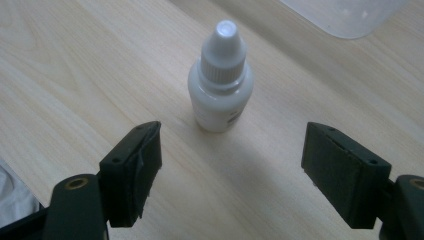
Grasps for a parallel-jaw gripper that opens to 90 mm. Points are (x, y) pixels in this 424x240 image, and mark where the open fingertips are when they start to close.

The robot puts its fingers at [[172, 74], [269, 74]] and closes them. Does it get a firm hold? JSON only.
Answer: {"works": true}

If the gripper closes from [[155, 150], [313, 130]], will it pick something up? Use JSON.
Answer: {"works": false, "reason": "misses"}

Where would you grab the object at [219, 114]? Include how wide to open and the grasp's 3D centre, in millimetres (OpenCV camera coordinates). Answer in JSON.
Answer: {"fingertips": [[172, 90], [272, 80]], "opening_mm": 45, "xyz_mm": [5, -15, 95]}

